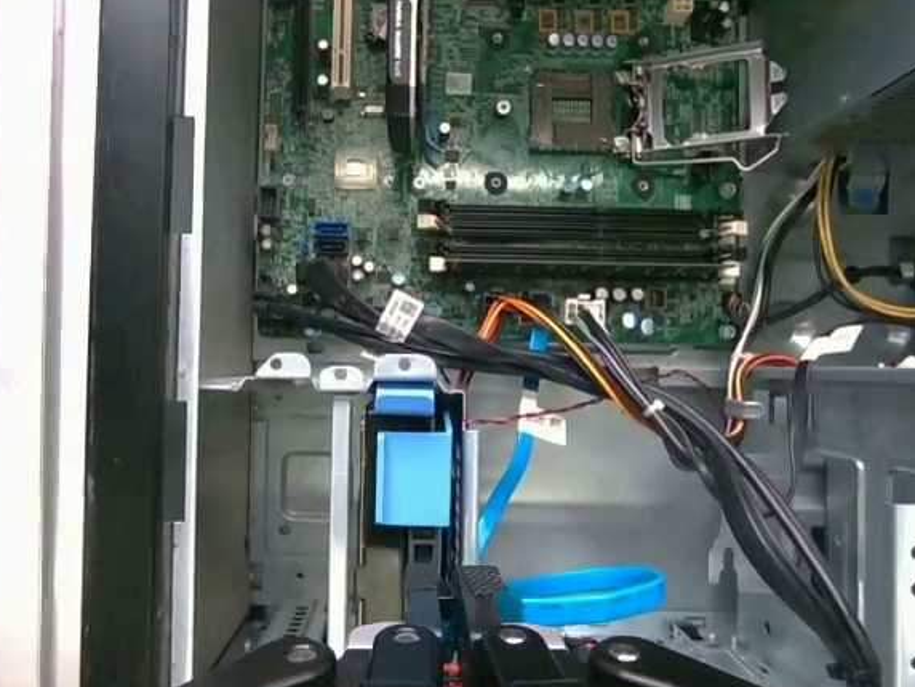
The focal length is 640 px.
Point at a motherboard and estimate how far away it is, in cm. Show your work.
Pixel: (455, 111)
Opposite edges: (260, 143), (719, 153)
Apparent size = √((719 − 260)² + (153 − 143)²) = 459 px
True size ≈ 22.8 cm
Depth = focal length × true size ÷ apparent size = 640 × 22.8 ÷ 459 = 31.8 cm
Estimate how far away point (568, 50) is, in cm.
32.2
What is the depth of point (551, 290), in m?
0.310
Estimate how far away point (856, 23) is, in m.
0.248
